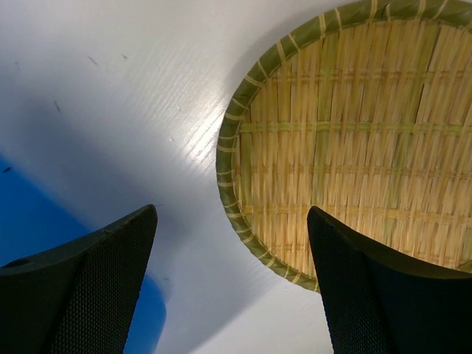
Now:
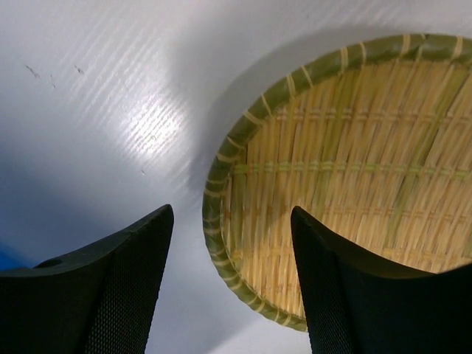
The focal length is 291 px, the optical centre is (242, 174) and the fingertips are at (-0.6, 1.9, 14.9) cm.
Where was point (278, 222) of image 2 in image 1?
[284, 180]
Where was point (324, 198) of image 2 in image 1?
[324, 157]
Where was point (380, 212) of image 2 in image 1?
[380, 172]
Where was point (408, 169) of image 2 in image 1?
[401, 126]
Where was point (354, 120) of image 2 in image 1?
[342, 80]
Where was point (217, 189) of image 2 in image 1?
[227, 145]
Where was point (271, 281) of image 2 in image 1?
[280, 238]
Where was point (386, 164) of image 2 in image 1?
[379, 123]
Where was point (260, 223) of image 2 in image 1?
[267, 181]
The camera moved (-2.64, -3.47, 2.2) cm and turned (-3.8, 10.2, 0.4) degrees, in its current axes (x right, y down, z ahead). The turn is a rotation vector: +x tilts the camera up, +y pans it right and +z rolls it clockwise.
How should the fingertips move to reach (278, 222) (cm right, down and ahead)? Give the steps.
In image 1: (284, 180)
Lens distortion: small
With the camera's turn undone = (284, 180) rotated by (3.8, -10.2, -0.4) degrees = (232, 161)
Parallax in y = 161 - 222 = -61 px
Pixels from centre = 161 - 174 = -13 px
Depth = (focal length * move down - pixels from centre * move ahead) / parallax = (291 * (-3.47) - (-13) * 2.2) / (-61) = (-1009.77 - (-28.6)) / (-61) = -981.17 / (-61) = 16.1 cm
Right of the camera = (x - centre x) * depth / focal length = (278 - 242) * 16.1 / 291 = 2.0 cm
Down from the camera = (y - centre y) * depth / focal length = (222 - 174) * 16.1 / 291 = 2.7 cm
From the fingertips = (right, down, depth) - fingertips = (2.0, 2.7, 16.1) - (-0.6, 1.9, 14.9) = (2.6, 0.8, 1.2) cm
Is that point where the fingertips would close? maybe
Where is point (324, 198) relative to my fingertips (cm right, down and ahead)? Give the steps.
In image 1: (324, 157)
Lens distortion: small
With the camera's turn undone = (324, 157) rotated by (3.8, -10.2, -0.4) degrees = (270, 138)
Parallax in y = 138 - 198 = -60 px
Pixels from centre = 138 - 174 = -36 px
Depth = (focal length * move down - pixels from centre * move ahead) / parallax = (291 * (-3.47) - (-36) * 2.2) / (-60) = (-1009.77 - (-79.2)) / (-60) = -930.57 / (-60) = 15.5 cm
Right of the camera = (x - centre x) * depth / focal length = (324 - 242) * 15.5 / 291 = 4.4 cm
Down from the camera = (y - centre y) * depth / focal length = (198 - 174) * 15.5 / 291 = 1.3 cm
From the fingertips = (right, down, depth) - fingertips = (4.4, 1.3, 15.5) - (-0.6, 1.9, 14.9) = (5.0, -0.6, 0.6) cm
Is that point where the fingertips would close? maybe
